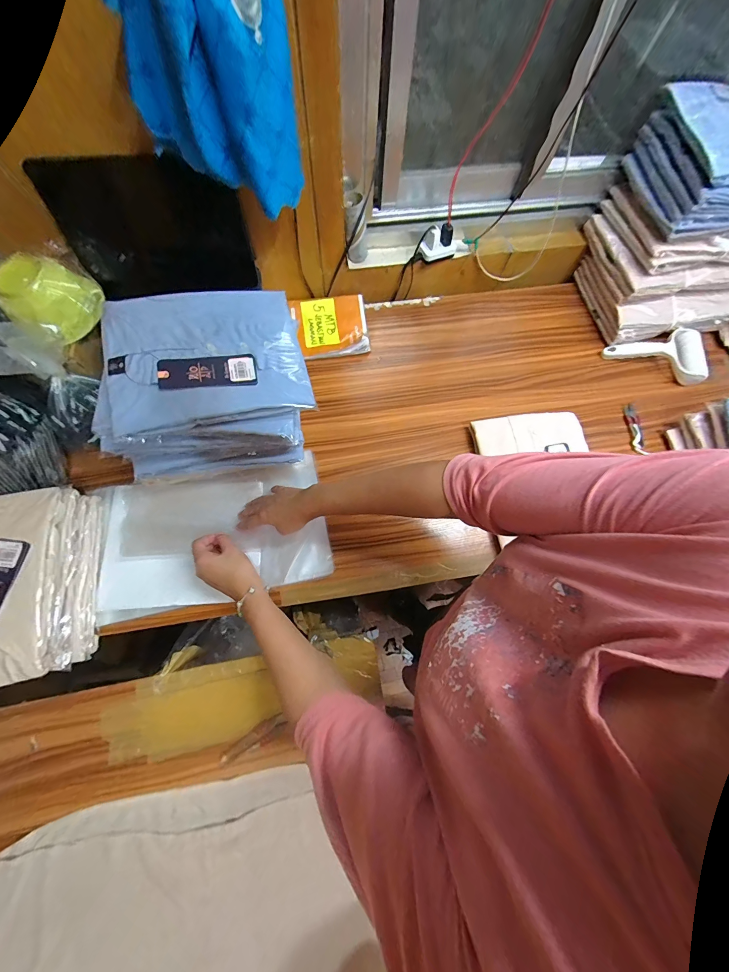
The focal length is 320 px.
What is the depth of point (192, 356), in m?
0.416
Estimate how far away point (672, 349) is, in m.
0.654
